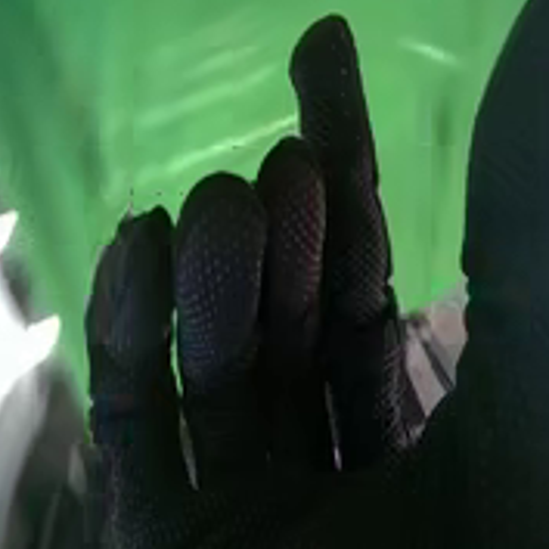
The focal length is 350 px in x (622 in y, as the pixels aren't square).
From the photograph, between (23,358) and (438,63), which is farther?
(23,358)

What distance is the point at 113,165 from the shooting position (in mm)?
1183

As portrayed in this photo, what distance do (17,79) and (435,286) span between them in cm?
152.8

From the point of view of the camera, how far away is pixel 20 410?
3.398 metres

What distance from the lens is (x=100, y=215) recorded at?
1.207 m

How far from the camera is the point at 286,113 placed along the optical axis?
1224 millimetres

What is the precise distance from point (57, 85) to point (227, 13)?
53.7cm

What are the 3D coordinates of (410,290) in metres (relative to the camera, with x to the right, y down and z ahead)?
(0.562, 0.036, 1.420)

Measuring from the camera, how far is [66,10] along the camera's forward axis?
41.61 inches

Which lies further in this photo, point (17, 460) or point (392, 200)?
point (17, 460)

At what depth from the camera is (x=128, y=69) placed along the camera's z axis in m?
1.122

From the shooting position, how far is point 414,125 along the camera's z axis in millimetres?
1232

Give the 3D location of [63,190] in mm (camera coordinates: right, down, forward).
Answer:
(-686, -153, 1162)

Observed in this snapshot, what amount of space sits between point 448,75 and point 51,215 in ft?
4.449

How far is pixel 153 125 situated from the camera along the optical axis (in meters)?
1.178

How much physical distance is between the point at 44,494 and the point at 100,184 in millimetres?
2935

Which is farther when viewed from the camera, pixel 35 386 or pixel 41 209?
pixel 35 386

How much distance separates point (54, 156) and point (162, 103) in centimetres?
35.1

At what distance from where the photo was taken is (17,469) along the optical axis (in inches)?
128.97

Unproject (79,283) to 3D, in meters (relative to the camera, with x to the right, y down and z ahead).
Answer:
(-0.680, 0.019, 1.238)

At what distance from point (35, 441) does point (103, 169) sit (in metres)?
3.169
